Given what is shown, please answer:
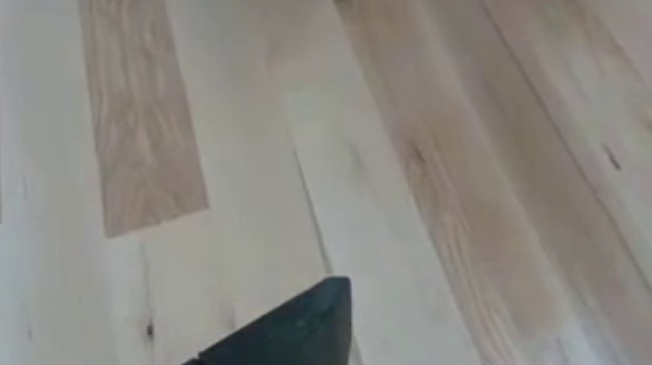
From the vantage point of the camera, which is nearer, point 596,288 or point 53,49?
point 596,288

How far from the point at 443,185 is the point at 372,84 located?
0.07 m

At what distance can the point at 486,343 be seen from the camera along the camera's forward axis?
0.25m

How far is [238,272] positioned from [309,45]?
5.13 inches

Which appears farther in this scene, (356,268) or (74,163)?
(74,163)

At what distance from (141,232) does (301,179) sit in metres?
0.07

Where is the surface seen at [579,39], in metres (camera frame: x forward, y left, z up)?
(0.328, -0.133, 0.075)

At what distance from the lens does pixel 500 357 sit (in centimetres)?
25.0

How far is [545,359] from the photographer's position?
24.6 cm

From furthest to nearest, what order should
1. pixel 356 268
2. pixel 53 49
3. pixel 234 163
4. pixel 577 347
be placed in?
pixel 53 49, pixel 234 163, pixel 356 268, pixel 577 347

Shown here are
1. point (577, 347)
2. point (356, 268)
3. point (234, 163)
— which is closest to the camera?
point (577, 347)

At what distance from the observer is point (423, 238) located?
0.928 ft

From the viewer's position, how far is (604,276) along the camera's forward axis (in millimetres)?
260

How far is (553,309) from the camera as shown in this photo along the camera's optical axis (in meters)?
0.26

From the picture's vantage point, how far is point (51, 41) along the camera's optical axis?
380 mm

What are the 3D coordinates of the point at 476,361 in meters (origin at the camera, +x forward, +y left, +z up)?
(0.251, -0.059, -0.070)

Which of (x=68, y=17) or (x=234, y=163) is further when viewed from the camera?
(x=68, y=17)

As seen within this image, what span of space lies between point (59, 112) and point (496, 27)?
0.22 m

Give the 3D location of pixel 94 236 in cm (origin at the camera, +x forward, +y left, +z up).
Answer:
(31.0, 9.9, -2.4)

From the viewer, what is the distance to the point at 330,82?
33.8cm

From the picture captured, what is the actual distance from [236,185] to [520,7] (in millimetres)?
178

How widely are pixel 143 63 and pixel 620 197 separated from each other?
248 millimetres

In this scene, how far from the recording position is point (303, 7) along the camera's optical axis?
0.37 m
